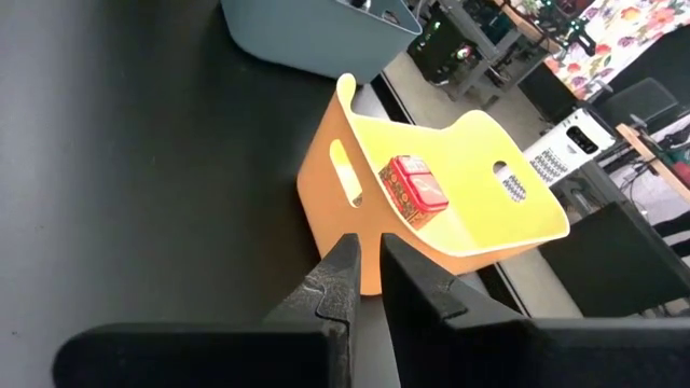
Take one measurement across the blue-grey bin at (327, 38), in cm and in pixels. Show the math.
Actual size ≈ 24.5 cm
Edge pixels: (235, 42), (411, 42)
Apparent size = 411 − 235 = 176 px
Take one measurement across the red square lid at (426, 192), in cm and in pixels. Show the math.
Actual size ≈ 3.9 cm
Edge pixels: (416, 175), (436, 210)
Apparent size = √((436 − 416)² + (210 − 175)²) = 40 px
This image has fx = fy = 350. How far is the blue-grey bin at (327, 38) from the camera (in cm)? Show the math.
Distance = focal length × actual size ÷ apparent size = 350 × 24.5 ÷ 176 = 48.7 cm
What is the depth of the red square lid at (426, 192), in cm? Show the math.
Distance = focal length × actual size ÷ apparent size = 350 × 3.9 ÷ 40 = 34.1 cm
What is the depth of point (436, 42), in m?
2.890
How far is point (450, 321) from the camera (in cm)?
5.8
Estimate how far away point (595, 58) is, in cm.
378.3
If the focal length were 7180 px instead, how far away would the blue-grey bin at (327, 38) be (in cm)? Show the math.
Distance = focal length × actual size ÷ apparent size = 7180 × 24.5 ÷ 176 = 999.5 cm
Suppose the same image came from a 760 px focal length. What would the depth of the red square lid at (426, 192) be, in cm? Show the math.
Distance = focal length × actual size ÷ apparent size = 760 × 3.9 ÷ 40 = 74.1 cm
